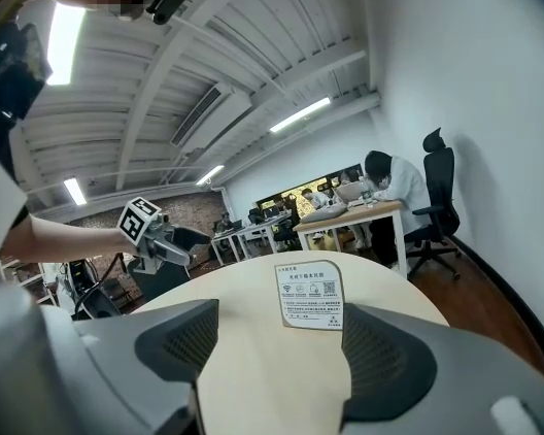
The camera sees the spot at 268,86 at a depth of 2.12 m.
The direct distance between the spot at 169,116 and the spot at 268,86 works out to 1.64 m.
The camera's distance to the spot at 326,163 comes out to 3.79 m.
